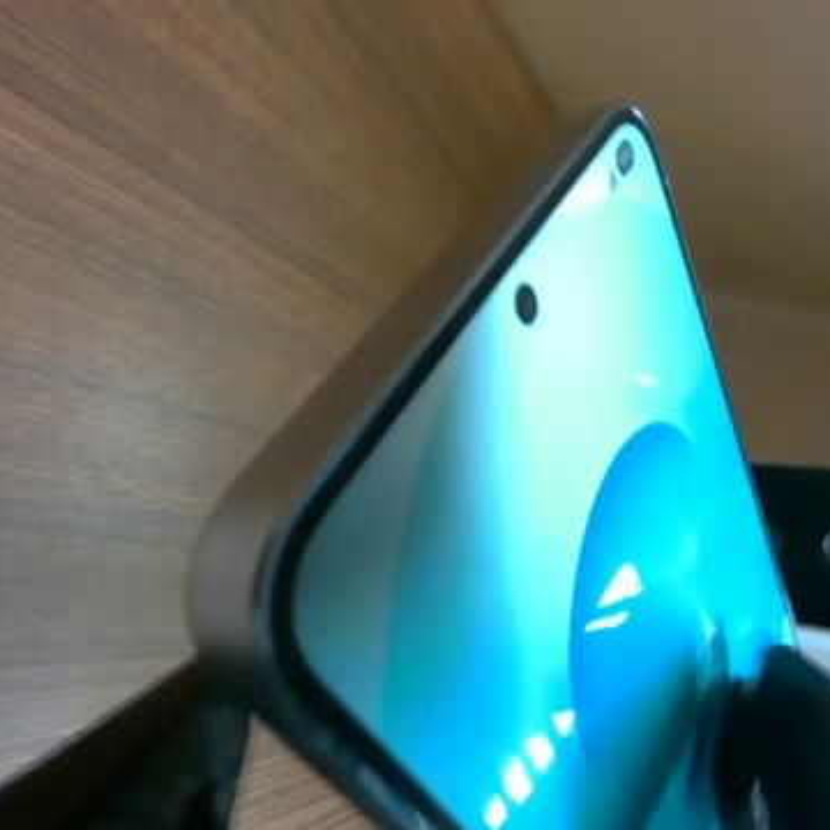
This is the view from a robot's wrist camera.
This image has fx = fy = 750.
how much sideways and how much vertical for the gripper to target the phone at 559,462
A) right 0.2 in / down 1.5 in
B) right 0.2 in / up 1.5 in
=> B)
